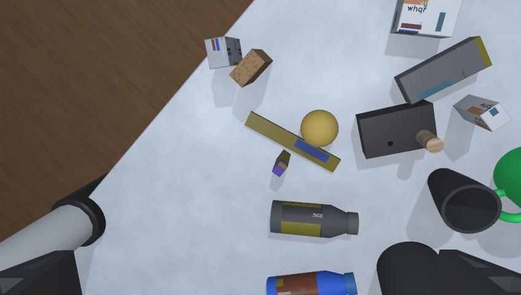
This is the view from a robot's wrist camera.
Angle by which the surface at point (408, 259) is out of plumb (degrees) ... 2
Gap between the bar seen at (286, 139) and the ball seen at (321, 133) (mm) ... 9
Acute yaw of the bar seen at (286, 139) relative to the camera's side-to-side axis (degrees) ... 27
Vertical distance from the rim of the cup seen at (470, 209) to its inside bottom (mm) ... 76
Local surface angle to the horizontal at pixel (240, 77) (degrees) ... 0
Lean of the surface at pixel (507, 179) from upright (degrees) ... 2
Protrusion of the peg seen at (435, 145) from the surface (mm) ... 36
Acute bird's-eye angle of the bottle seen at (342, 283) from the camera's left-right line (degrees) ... 16
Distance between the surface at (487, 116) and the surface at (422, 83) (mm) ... 73
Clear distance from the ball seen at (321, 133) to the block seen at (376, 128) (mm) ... 24
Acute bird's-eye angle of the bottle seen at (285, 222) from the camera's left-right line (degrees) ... 0
